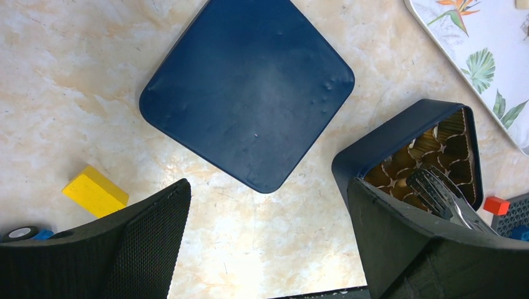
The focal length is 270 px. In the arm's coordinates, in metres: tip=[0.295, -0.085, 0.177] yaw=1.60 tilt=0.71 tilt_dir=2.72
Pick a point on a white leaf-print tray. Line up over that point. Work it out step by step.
White leaf-print tray: pixel (478, 30)
Going straight down, the gripper lands at: (218, 135)
Error right in the picture: about 0.368 m
Error up in the picture: about 0.127 m
Picture right, in the arm's axes = (cos(yaw), sin(yaw)) = (cos(1.60), sin(1.60)) = (-0.029, 1.000)
Picture up, in the arm's axes = (-sin(yaw), cos(yaw)) = (-1.000, -0.029)
Move = error right * picture right + error up * picture up = 0.368 * (-0.029, 1.000) + 0.127 * (-1.000, -0.029) = (-0.138, 0.364) m
Target = tip + move = (0.295, -0.085) + (-0.138, 0.364) = (0.157, 0.279) m
Length of the move = sqrt((-0.138)^2 + 0.364^2) = 0.389 m
Already lined up (within 0.02 m)? 0.389 >= 0.02, so no
